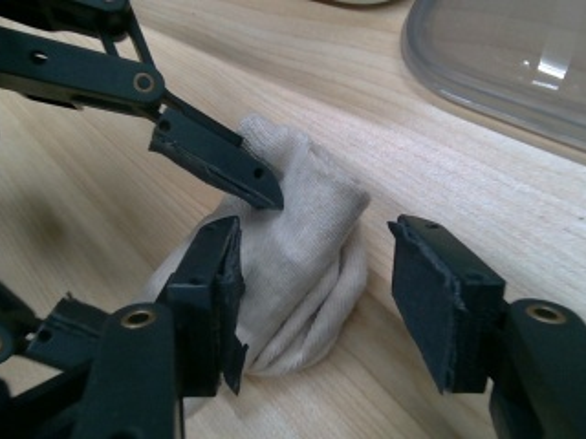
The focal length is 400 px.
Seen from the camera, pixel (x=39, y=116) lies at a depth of 23.5 cm.
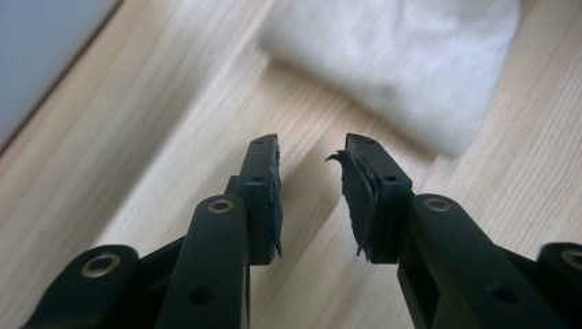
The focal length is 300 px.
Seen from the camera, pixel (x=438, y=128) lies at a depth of 12.1 cm.
